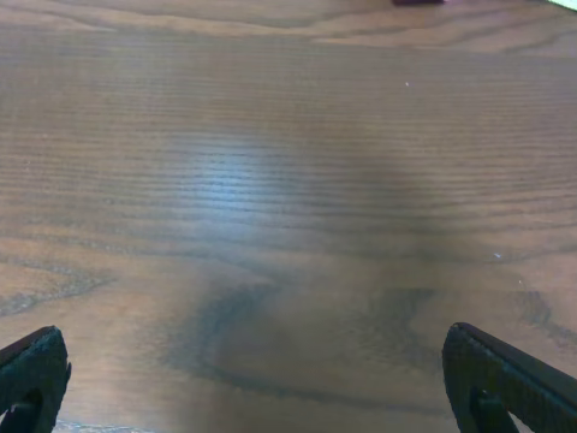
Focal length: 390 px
Operator: The spot at pixel (x=423, y=71) vs the spot at pixel (x=156, y=128): is the first one nearer the camera? (yes/no)
Robot: No
Operator: Depth estimate for the spot at pixel (x=143, y=78), please. Give it in cm. Leave out the unit.
Robot: 24.0
Operator: Compute the depth of the spot at pixel (x=436, y=327) in camera coordinates. Give it in cm. Leave out the unit.
Robot: 19.1
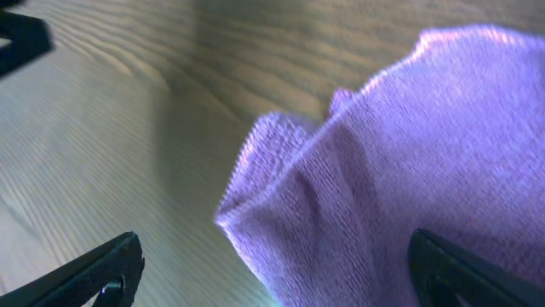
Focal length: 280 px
Operator: The spot at pixel (x=439, y=100) vs the spot at pixel (x=237, y=25): is the first one nearer the camera? (yes/no)
Robot: Yes
Operator: Depth estimate for the spot at pixel (x=152, y=50), please. Give it in cm. Leave out the unit.
Robot: 25.0
Operator: Compute the depth of the spot at pixel (x=129, y=247) in camera coordinates. Give it in cm. Leave out the unit.
Robot: 9.0
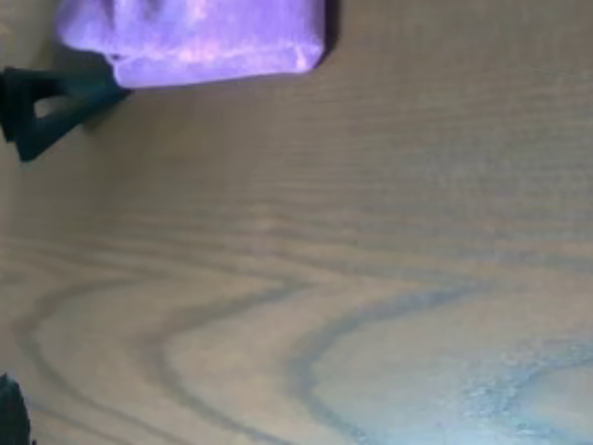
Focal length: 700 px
Operator: The spot at pixel (x=230, y=75) vs the spot at pixel (x=369, y=413): is the first one nearer the camera? (yes/no)
Robot: No
Operator: Depth estimate for the spot at pixel (x=146, y=37), please. Give it in cm. Leave out the unit.
Robot: 37.9
Operator: Compute the depth of the spot at pixel (x=78, y=431) in camera coordinates. Give it in cm. Leave out the unit.
Robot: 40.7
